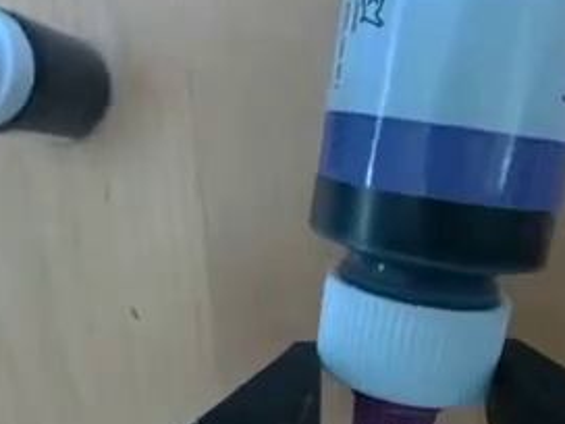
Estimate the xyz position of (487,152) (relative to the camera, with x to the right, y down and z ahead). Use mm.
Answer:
(24, -7, 79)

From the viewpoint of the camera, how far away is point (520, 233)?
3.18 inches

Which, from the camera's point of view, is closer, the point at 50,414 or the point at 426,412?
the point at 426,412

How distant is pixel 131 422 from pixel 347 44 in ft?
0.259

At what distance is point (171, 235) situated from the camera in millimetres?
121

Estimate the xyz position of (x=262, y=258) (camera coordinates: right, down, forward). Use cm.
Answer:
(-0.3, 0.8, 11.8)

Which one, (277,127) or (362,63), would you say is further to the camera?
(277,127)

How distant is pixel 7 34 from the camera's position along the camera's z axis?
9.7 cm

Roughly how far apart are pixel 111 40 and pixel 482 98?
0.235 feet

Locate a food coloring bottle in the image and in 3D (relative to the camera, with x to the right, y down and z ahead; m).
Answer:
(476, 61), at (0.023, -0.017, 0.078)

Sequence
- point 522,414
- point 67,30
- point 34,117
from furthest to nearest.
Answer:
1. point 67,30
2. point 34,117
3. point 522,414

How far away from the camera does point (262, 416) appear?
7.6 cm

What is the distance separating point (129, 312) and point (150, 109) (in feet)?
0.120

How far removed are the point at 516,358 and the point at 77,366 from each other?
0.079m

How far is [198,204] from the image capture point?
0.394 ft

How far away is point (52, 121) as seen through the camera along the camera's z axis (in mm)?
110

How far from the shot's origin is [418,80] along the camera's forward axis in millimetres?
80

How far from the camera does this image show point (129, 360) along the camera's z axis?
0.405 feet
